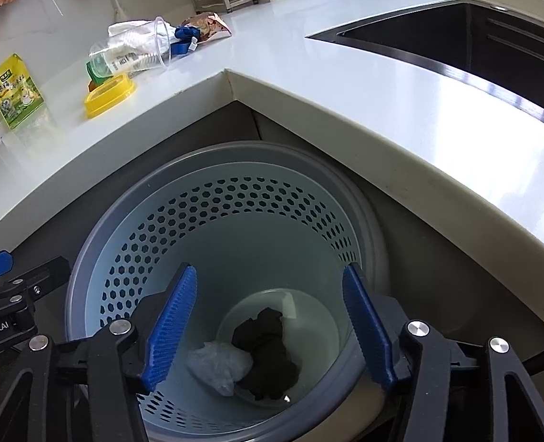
Between the grey perforated trash basket at 220,206 and the white L-shaped counter at 411,106, the one that lies farther from the camera is the grey perforated trash basket.
Between the yellow lid at 110,97 and the black crumpled wad at 268,354, the one that lies farther from the camera is the black crumpled wad.
Between point 185,232 and point 267,334, the one that lies farther from the camera is point 267,334.
